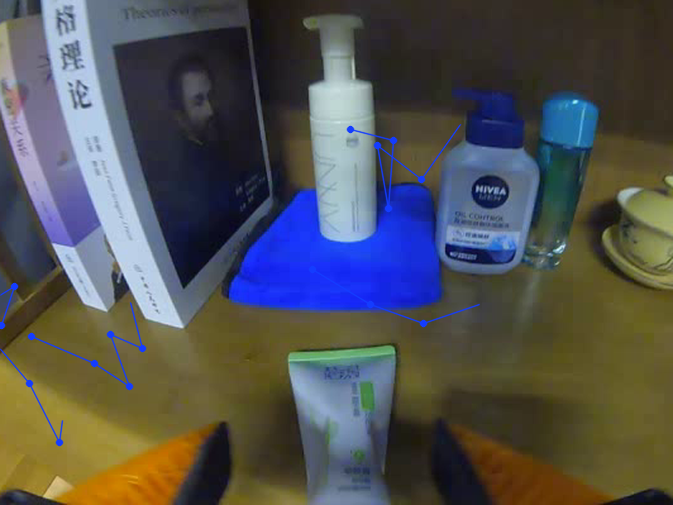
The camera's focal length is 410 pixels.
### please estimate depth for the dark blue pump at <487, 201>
Somewhere near 24.0 cm.

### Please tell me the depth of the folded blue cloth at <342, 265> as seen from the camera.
Depth: 26.0 cm.

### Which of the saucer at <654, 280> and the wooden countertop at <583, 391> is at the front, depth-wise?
The wooden countertop is nearer.

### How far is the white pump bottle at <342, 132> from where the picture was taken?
Close to 25.3 cm.

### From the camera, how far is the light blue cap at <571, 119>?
20.8 cm or so.

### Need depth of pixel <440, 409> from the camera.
I'd say 18.5 cm.

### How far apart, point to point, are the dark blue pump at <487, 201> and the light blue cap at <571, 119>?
Looks like 8.1 cm.

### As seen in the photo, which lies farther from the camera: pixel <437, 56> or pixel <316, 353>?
That would be pixel <437, 56>.

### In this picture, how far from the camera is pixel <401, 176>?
Pixel <401, 176> sits about 36.8 cm away.

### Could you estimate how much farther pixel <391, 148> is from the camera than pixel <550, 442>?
It's 19.6 cm farther away.

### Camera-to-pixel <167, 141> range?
21.3 cm from the camera.

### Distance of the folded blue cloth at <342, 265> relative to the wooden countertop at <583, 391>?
Somewhere around 16.8 cm.

